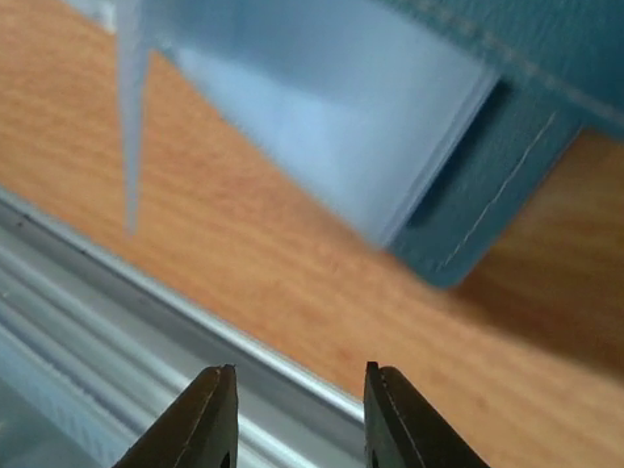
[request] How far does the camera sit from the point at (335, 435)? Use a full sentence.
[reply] Relative to the camera, the point at (335, 435) sits at a depth of 0.165 metres.
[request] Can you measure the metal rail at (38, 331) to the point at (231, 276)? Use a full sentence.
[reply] Taking depth into account, the metal rail at (38, 331) and the point at (231, 276) are 0.167 metres apart.
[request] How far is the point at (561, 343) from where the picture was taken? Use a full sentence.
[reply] The camera is separated from the point at (561, 343) by 0.098 metres.
